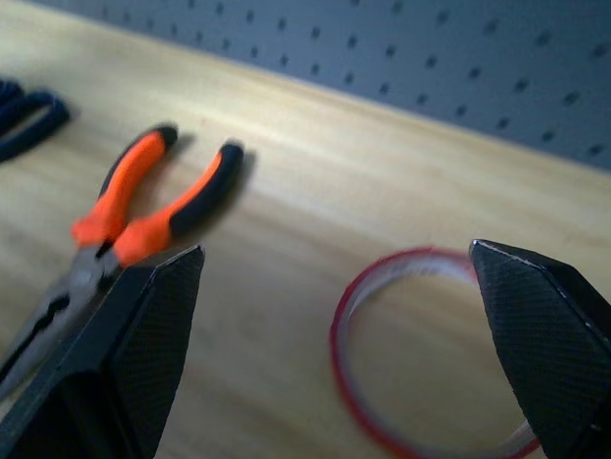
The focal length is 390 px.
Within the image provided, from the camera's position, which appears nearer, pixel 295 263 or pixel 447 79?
pixel 295 263

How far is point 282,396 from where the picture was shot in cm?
15.2

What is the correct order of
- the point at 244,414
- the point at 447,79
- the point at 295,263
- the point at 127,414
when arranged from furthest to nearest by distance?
the point at 447,79 > the point at 295,263 > the point at 244,414 > the point at 127,414

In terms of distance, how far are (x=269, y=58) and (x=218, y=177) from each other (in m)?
0.122

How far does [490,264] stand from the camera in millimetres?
94

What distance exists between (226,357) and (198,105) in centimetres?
17.8

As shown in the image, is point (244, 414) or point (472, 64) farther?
point (472, 64)

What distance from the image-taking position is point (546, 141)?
230 mm

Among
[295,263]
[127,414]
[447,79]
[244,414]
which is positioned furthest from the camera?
[447,79]

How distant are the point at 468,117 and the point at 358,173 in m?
0.081

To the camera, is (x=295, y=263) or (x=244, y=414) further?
(x=295, y=263)

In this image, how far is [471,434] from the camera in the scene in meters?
0.139

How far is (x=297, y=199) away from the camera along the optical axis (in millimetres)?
211

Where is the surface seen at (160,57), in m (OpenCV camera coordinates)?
(-0.114, -0.135, 0.304)

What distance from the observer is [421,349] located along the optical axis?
0.159 metres

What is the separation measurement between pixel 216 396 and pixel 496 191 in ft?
0.567

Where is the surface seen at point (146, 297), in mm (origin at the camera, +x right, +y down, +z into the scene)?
(-28, 12, 69)

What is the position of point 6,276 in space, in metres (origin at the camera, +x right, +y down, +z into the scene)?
(-0.148, 0.024, 0.189)

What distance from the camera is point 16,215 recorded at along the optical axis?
214mm

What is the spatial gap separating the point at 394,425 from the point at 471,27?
0.198 meters

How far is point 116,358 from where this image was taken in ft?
0.188

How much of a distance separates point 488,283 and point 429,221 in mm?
106

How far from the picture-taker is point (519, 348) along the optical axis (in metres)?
0.080
